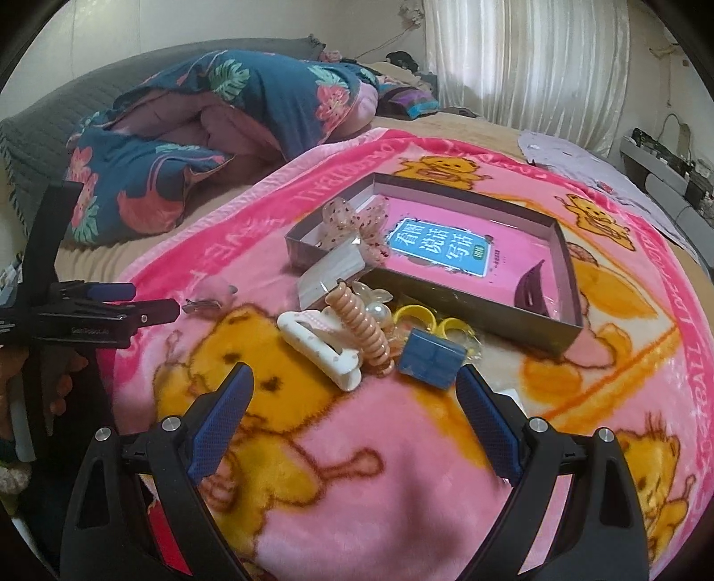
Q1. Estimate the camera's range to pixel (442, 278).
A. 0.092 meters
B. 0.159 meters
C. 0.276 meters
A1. C. 0.276 meters

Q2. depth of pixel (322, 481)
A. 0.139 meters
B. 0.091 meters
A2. A. 0.139 meters

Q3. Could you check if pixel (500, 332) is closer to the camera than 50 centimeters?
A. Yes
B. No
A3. A. Yes

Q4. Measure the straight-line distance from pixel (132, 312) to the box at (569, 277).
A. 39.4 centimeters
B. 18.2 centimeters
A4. A. 39.4 centimeters

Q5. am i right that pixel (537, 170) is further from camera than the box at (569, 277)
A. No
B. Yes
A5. B. Yes

